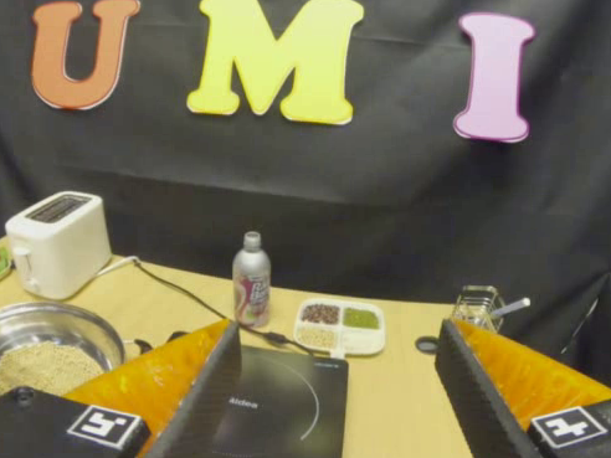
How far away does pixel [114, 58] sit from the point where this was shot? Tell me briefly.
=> Depth: 76.7 cm.
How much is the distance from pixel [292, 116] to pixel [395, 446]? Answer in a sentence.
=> It's about 69.2 cm.
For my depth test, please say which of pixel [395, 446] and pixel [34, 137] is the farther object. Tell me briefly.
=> Pixel [34, 137].
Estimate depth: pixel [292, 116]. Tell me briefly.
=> Roughly 78.3 cm.
